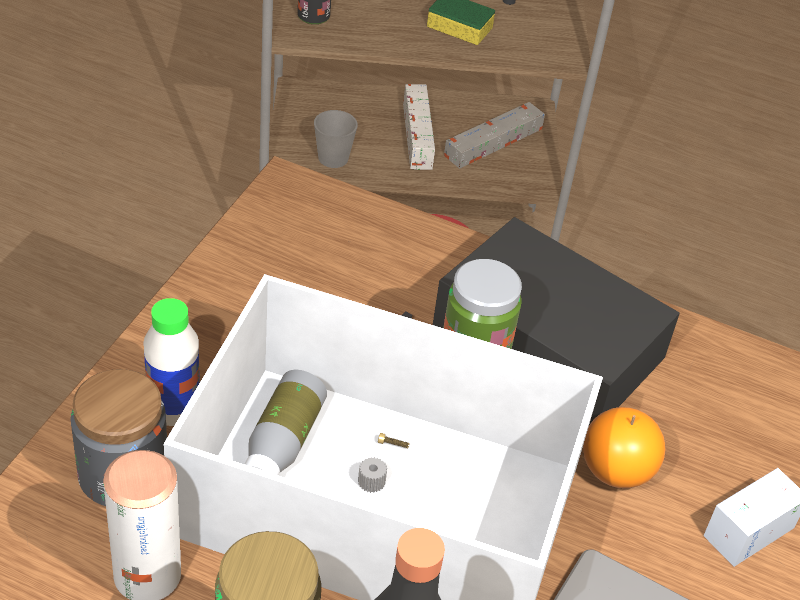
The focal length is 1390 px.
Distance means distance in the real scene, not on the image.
Now find how far the point at (143,281) is from the point at (296,459). A rough figure will do.
Looks like 142 cm.
Now find how far the box seen at (576,312) is from the bottle seen at (172,356). A rough figure will do.
Looks like 37 cm.
Now find how far the gear seen at (372,474) is from the point at (98,129). A rough figure will do.
Looks like 184 cm.
Now find how far the point at (37,320) is from the point at (194,39). A rough figure will do.
Looks like 90 cm.
Now find how far the point at (547,501) is from the point at (761,410). A rough figure will do.
Looks like 24 cm.
Please tell me whether the point at (98,129) or the box seen at (576,312) is farther from the camera.
The point at (98,129), it's more distant.
